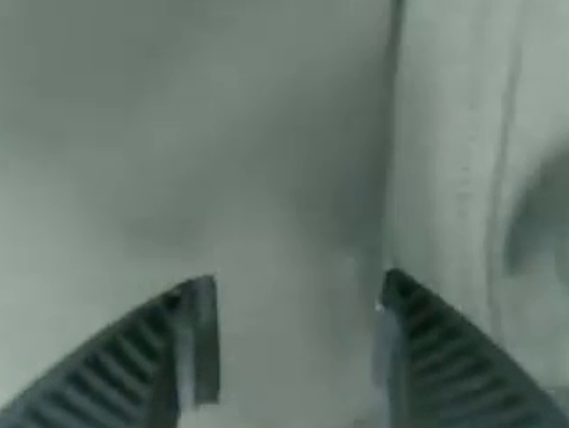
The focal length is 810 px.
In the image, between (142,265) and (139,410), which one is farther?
(142,265)

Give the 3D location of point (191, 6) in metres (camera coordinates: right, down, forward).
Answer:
(-0.016, -0.035, 0.134)

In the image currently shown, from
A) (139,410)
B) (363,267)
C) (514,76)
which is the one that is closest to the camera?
(139,410)

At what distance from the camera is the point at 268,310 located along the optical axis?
0.151m

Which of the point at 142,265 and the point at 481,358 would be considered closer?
the point at 481,358

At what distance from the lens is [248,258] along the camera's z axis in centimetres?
14.8

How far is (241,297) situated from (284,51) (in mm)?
46

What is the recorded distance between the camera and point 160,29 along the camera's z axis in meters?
0.135

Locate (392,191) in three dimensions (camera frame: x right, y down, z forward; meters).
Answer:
(0.018, -0.004, 0.138)

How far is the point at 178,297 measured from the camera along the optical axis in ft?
0.410

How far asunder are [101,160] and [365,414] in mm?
69

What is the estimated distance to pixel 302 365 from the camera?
15.5 centimetres

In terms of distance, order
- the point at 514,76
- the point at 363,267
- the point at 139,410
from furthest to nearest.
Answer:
the point at 363,267
the point at 514,76
the point at 139,410

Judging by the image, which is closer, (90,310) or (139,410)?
(139,410)

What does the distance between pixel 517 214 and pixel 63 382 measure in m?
0.074

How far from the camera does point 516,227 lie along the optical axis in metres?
0.133

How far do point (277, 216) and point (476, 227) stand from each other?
3.5cm

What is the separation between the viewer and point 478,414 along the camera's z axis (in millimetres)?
99

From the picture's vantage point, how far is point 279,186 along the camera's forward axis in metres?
0.143

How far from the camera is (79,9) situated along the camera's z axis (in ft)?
0.442

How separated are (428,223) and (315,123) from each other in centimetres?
2.6

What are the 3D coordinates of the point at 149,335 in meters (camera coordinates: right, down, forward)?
(-0.019, 0.017, 0.116)

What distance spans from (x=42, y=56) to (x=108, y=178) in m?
0.024
